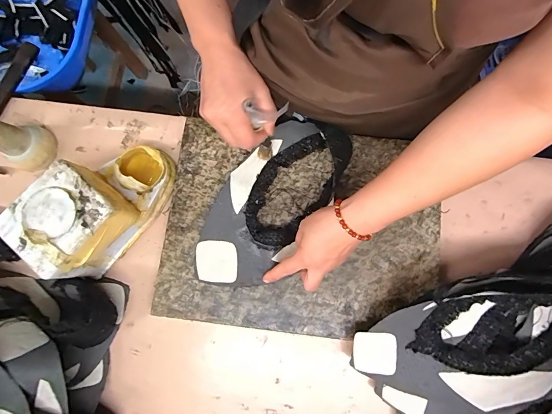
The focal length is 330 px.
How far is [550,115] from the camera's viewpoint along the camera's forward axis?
258 millimetres

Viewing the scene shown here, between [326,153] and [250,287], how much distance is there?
0.228m

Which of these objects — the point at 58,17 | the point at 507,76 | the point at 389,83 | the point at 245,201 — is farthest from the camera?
the point at 58,17

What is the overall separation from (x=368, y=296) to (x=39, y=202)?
440mm

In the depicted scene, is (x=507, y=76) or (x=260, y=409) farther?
(x=260, y=409)

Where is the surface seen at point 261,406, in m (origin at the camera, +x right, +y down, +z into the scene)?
(-0.020, 0.277, 0.472)

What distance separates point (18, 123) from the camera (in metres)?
0.546

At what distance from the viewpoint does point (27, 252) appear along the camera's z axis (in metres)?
0.391

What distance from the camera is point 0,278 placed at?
1.547ft

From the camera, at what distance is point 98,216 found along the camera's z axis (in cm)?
39.8

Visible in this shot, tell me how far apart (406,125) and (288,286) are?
0.282m

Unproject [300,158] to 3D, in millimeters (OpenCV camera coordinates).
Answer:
(38, -74, 500)

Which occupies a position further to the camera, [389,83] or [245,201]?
[245,201]

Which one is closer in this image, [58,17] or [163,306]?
[163,306]

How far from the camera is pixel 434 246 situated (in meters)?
0.481

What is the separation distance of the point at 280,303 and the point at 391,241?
0.183 metres

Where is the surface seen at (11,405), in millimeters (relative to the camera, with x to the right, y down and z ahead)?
(-299, 224, 387)

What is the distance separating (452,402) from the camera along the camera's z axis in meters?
0.433

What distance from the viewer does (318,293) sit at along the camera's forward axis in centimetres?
47.3

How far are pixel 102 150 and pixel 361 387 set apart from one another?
53.3 centimetres

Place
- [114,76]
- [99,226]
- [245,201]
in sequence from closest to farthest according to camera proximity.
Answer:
[99,226] → [245,201] → [114,76]

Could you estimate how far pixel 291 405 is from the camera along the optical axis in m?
0.469

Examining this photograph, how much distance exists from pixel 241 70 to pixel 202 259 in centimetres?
26.3
